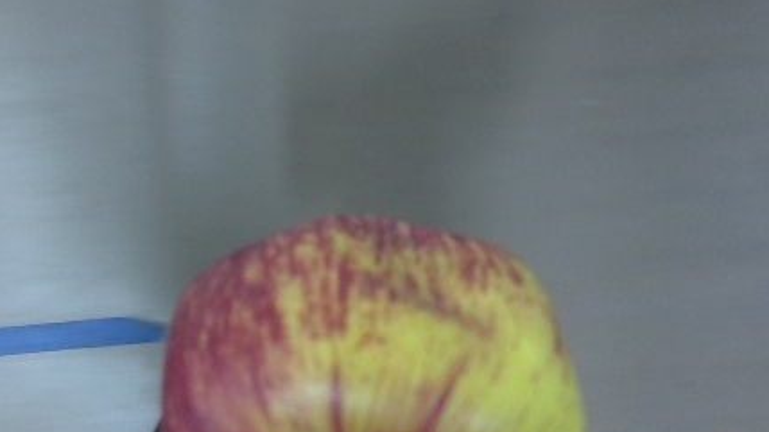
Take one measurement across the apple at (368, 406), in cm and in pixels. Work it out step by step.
True size ≈ 5.7 cm
Edges: (164, 406), (581, 406)
Size in the image = 581 − 164 = 417 px
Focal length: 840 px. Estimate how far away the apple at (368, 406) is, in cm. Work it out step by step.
Depth = focal length × true size ÷ size in the image = 840 × 5.7 ÷ 417 = 11.5 cm
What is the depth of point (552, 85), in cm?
26.9
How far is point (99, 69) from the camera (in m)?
0.273
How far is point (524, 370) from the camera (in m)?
0.109
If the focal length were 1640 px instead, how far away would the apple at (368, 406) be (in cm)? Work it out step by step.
Depth = focal length × true size ÷ size in the image = 1640 × 5.7 ÷ 417 = 22.4 cm
